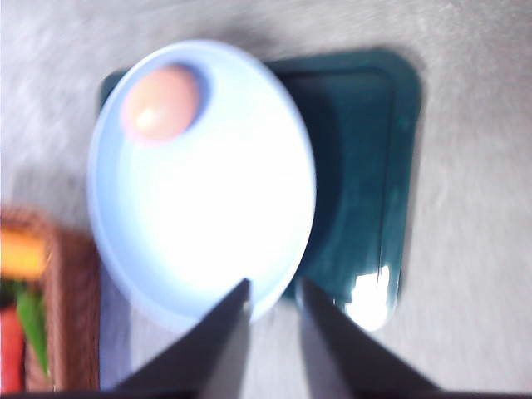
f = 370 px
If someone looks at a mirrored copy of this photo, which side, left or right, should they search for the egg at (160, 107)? Right.
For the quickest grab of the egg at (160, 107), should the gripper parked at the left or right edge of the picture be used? Left.
